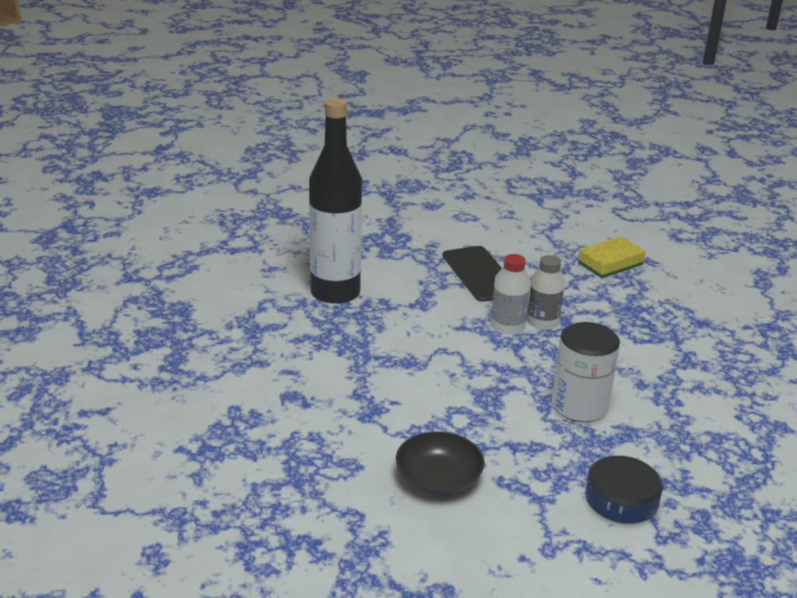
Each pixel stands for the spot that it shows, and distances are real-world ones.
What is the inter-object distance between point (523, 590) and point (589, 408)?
0.30 m

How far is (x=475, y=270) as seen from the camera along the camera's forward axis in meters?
1.64

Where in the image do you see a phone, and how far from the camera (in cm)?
(474, 270), 164.3 cm

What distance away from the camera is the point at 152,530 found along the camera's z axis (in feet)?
3.79

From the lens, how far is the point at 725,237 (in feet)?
5.84

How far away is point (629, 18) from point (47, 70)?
1.51 m

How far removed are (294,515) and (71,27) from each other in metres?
1.84

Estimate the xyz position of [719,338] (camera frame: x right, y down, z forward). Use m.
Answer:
(0.463, 0.057, 1.517)

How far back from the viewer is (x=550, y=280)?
148.3 centimetres

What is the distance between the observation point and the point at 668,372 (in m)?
1.44

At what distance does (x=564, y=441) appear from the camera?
1.31m

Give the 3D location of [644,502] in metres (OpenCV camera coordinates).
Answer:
(0.274, 0.227, 1.170)

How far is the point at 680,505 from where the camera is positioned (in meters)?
1.22

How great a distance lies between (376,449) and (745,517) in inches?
17.16

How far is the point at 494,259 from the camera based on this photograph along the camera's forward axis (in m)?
1.67

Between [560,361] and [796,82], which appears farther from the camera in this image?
[796,82]

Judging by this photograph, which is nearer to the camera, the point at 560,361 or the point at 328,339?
the point at 560,361
